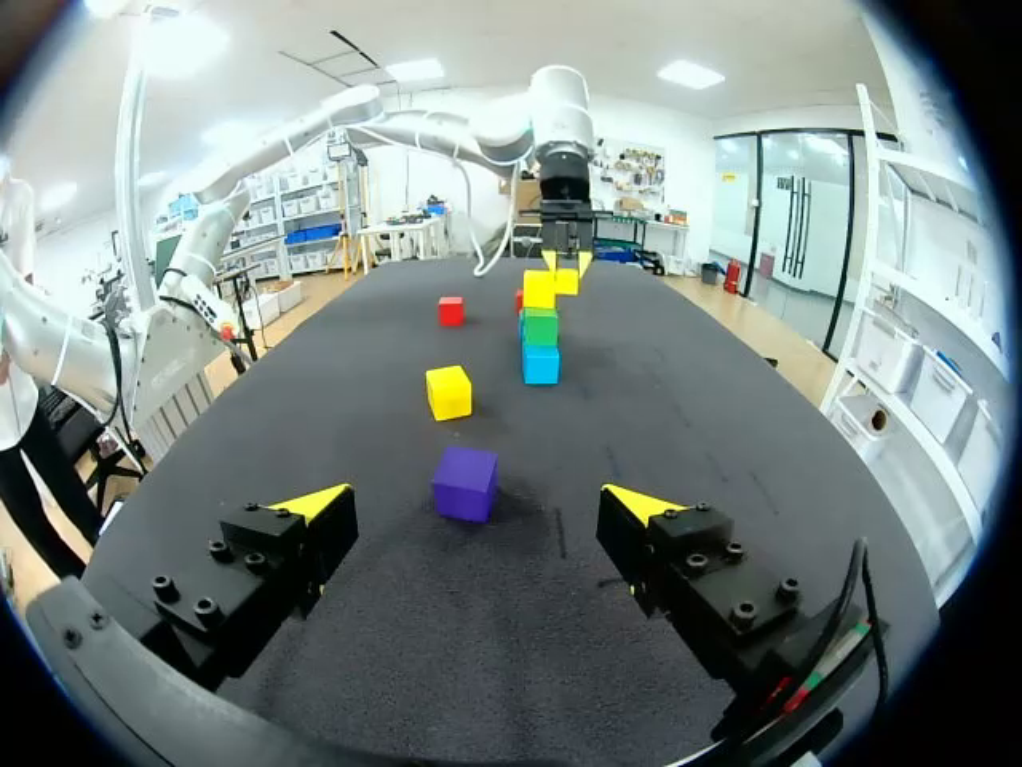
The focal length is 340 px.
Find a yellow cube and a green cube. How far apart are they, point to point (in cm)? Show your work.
Yellow cube: at (449, 387), depth ~ 25.4 cm
Green cube: at (540, 320), depth ~ 30.0 cm
Offset in the image plane ~ 9.6 cm
Depth offset = 30.0 - 25.4 = 4.6 cm
Straight-line distance = sqrt(offset in the image plane**2 + depth offset**2) = sqrt(9.6**2 + 4.6**2) = 10.6 cm
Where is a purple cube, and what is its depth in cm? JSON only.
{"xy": [467, 472], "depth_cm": 17.5}
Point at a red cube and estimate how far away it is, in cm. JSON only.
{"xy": [452, 307], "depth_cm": 42.8}
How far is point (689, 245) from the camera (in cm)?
421.5
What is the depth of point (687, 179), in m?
3.729
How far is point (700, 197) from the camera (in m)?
3.817
